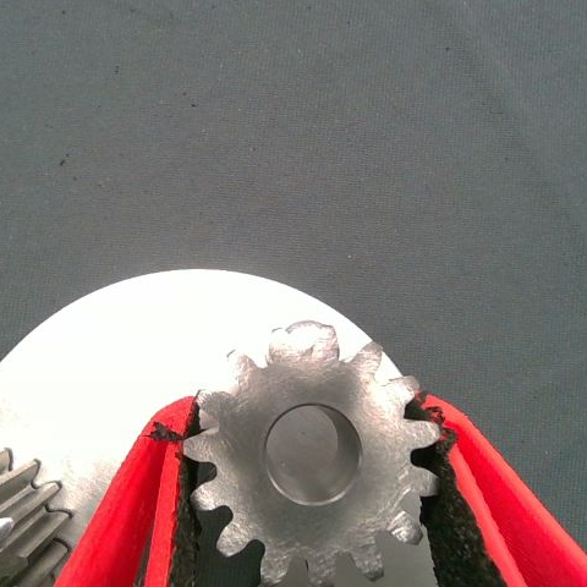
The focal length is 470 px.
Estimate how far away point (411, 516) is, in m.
0.071
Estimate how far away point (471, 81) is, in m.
0.145
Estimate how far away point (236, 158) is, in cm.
14.0
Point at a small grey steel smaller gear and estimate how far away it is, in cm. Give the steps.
Pixel: (324, 514)
Endpoints: (306, 562), (317, 323)
Apparent size = sqrt((317 - 306)**2 + (562 - 323)**2) = 239 px
True size ~ 3.6 cm
Depth = focal length * true size / apparent size = 470 * 3.6 / 239 = 7.1 cm
